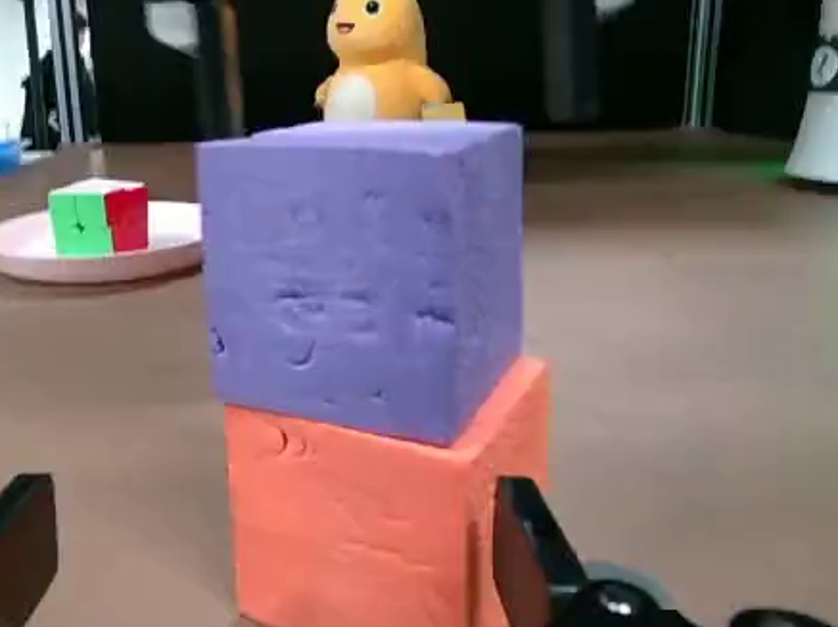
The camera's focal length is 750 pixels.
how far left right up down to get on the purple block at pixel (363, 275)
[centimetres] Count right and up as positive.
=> [1.7, 4.5]
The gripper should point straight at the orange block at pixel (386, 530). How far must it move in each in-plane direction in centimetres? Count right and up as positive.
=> [2.3, -1.2]
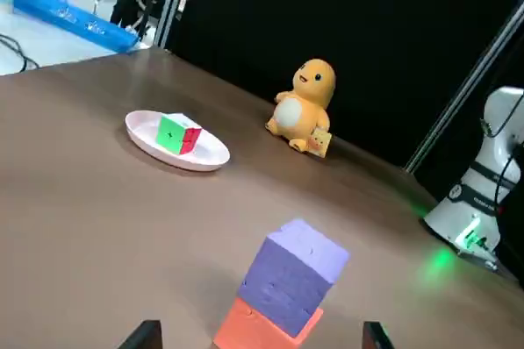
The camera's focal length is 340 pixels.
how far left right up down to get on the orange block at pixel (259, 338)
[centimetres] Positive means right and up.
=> [-1.2, -6.4]
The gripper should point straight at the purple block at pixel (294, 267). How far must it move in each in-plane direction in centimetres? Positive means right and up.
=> [1.5, 0.1]
